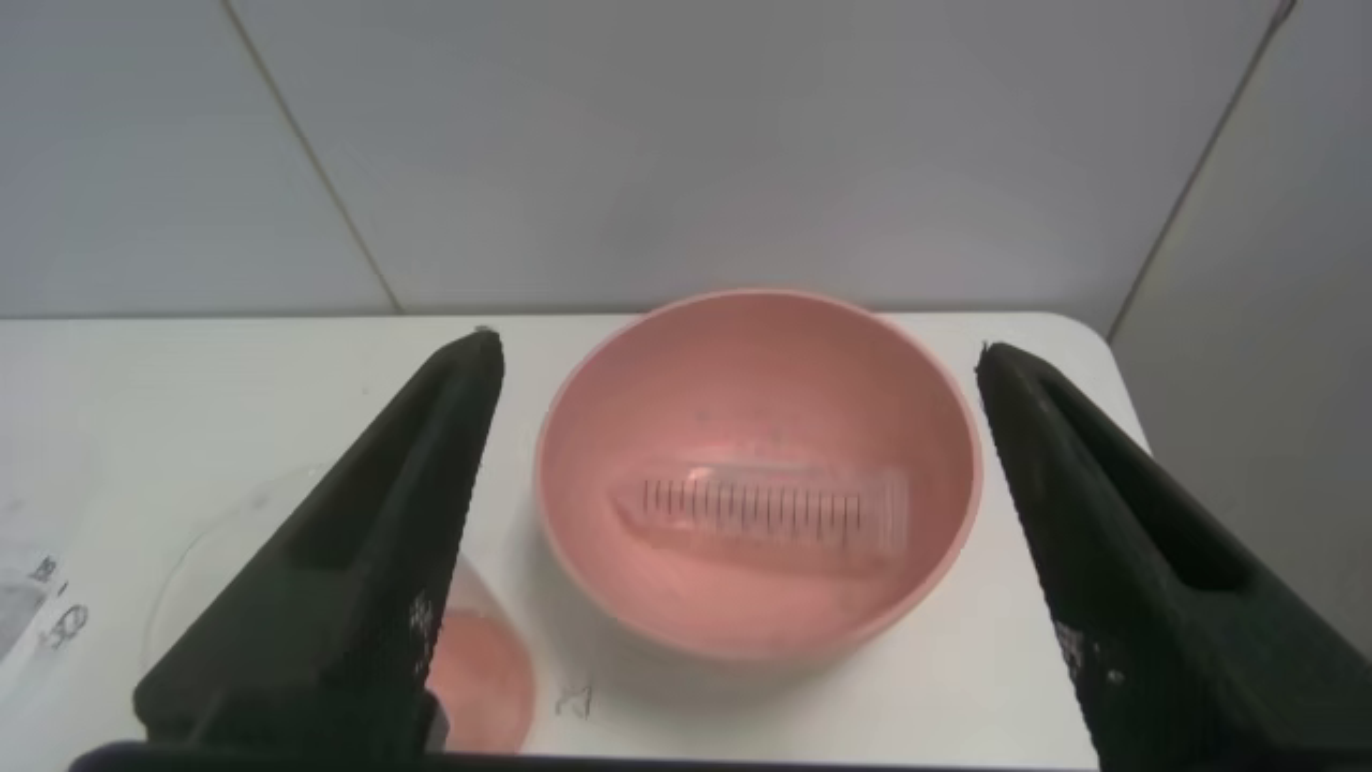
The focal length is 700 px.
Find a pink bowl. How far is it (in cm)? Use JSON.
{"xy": [755, 344], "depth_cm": 29.8}
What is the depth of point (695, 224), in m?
0.346
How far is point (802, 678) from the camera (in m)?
0.258
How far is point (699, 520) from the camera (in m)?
0.278
